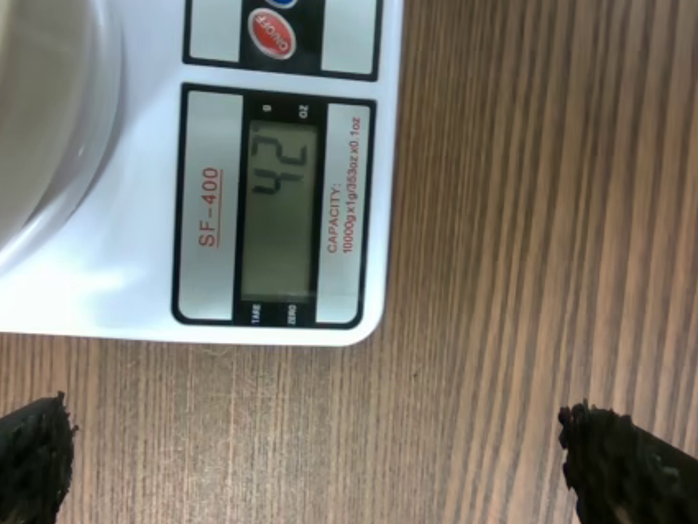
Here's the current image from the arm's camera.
measured fingertip distance to the scale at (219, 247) - 7.3 cm.
the white bowl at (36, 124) lateral offset from jaws - Left: 4.8 cm.
remaining end effector advance to the white bowl - 1.7 cm.
